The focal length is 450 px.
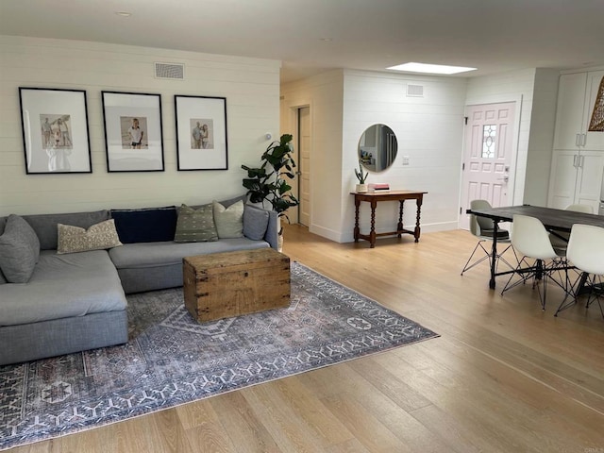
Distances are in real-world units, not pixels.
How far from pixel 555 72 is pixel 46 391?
7032 millimetres

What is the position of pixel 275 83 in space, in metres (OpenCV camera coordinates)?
(-0.35, -1.86, 5.82)

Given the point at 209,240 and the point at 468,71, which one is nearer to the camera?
the point at 209,240

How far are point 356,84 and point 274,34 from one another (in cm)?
246

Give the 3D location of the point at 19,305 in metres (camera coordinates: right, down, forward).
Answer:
(-1.88, 0.52, 2.97)

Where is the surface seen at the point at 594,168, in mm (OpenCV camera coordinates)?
(3975, -790, 6078)

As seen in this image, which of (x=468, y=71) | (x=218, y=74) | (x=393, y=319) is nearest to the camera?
(x=393, y=319)

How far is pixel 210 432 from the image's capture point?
91.3 inches

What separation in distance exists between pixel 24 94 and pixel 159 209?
1.74 meters

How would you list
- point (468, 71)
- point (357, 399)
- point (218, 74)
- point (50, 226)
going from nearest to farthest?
point (357, 399), point (50, 226), point (218, 74), point (468, 71)

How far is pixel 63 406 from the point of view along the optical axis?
2.52 metres

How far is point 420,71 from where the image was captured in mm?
6531

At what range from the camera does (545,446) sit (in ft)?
7.24

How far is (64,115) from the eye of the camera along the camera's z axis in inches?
187

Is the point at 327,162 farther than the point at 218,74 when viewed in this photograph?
Yes

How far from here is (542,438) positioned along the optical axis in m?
2.27

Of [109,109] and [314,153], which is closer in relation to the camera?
[109,109]

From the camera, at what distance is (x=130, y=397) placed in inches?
103

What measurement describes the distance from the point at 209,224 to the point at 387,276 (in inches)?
81.4

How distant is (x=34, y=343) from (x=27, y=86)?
9.52ft

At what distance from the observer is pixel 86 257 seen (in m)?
4.19

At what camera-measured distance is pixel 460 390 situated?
272 centimetres

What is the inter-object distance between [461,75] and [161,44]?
4.61 metres
